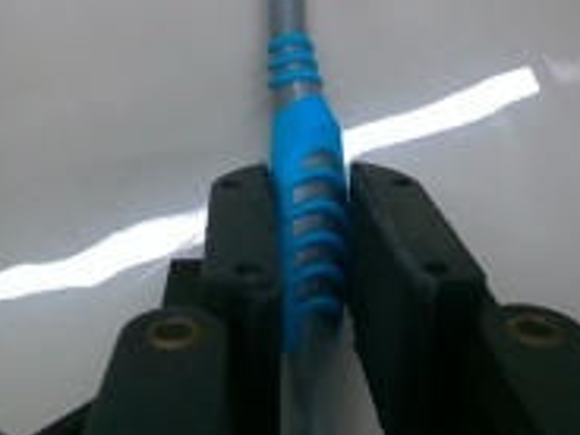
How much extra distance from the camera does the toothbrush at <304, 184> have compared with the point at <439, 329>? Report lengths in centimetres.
About 2.0cm.

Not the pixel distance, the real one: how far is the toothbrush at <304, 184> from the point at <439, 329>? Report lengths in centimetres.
About 2.9cm.

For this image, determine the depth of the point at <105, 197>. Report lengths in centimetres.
About 11.8cm.

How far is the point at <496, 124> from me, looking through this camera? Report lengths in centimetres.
About 12.2cm.

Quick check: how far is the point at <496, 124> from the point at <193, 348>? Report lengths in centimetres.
About 7.8cm.

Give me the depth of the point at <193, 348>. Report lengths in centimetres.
About 6.5cm.

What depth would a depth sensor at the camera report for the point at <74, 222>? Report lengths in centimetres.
About 11.7cm.

